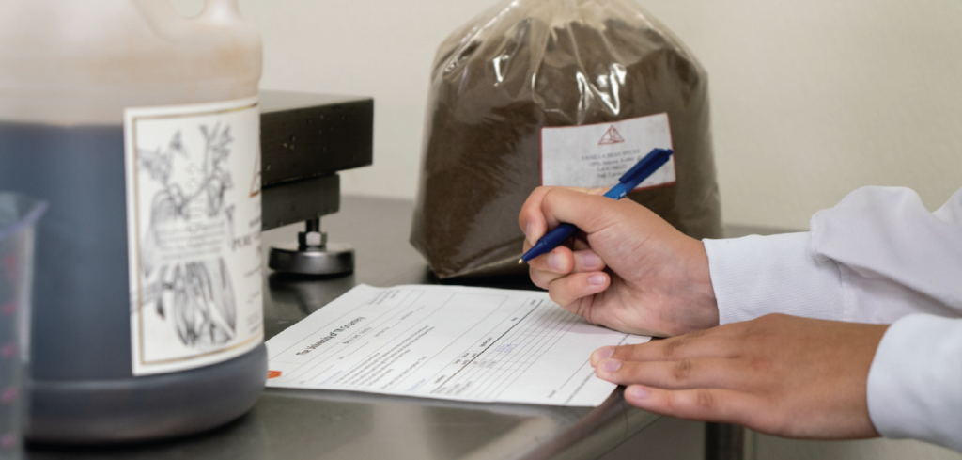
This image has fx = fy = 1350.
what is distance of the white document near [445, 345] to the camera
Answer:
About 82.1 cm
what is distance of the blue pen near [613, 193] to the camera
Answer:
About 92.2 cm
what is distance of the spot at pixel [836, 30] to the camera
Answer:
About 126.6 cm
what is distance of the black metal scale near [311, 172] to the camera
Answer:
About 100.0 cm
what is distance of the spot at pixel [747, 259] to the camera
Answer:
About 90.3 cm
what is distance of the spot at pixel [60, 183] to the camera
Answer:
About 63.9 cm
